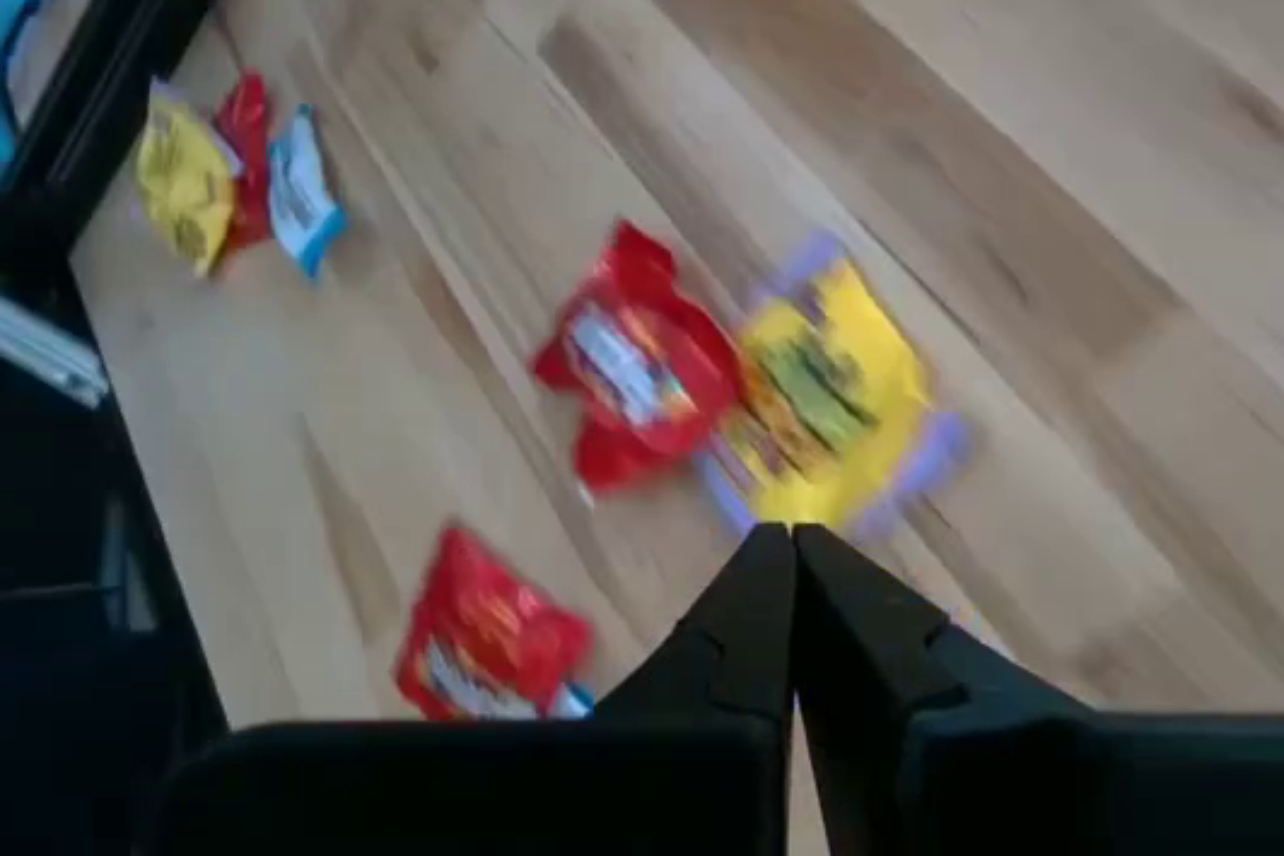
[request] To drag a selection box from the center of the yellow candy packet near 836,444 to the center of the red packet near 493,652 in top-origin pixel coordinates, would the y displacement be positive or negative?
[reply] positive
[request] Which direction, right or left as seen by the camera, moves the yellow candy packet near 836,444 horizontally farther from the red packet near 493,652?
[reply] right
[request] Suppose the red packet near 493,652 is pushed on its left side, camera view. Does it slide toward the yellow candy packet near 836,444?
[reply] yes
